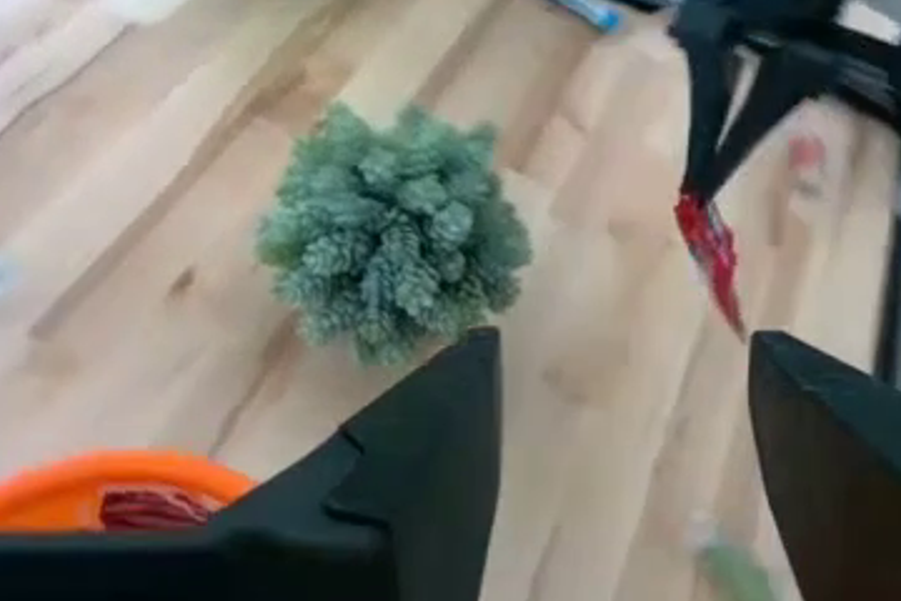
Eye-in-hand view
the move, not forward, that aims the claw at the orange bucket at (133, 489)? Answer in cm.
left 16.9, then down 14.2
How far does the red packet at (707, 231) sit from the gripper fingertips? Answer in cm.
28.4
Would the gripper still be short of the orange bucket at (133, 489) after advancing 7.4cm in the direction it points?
yes
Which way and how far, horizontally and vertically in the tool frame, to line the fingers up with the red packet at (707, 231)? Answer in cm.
right 6.1, then down 8.1
